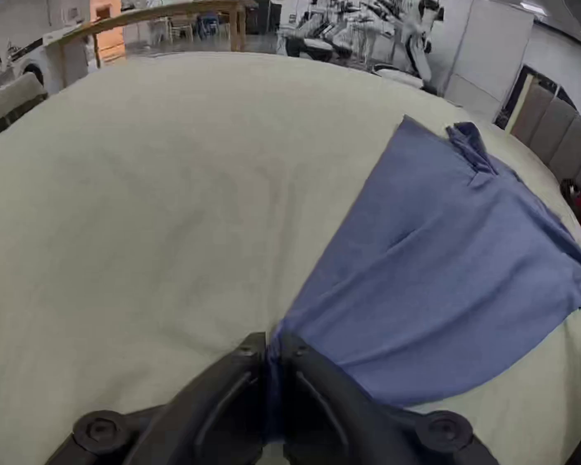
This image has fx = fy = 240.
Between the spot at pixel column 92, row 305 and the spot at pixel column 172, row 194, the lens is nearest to the spot at pixel column 92, row 305.
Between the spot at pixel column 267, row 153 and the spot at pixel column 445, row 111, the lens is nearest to the spot at pixel column 267, row 153.
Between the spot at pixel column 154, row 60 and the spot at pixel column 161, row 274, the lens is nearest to the spot at pixel column 161, row 274.
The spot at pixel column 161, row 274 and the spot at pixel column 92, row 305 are 5 cm apart.
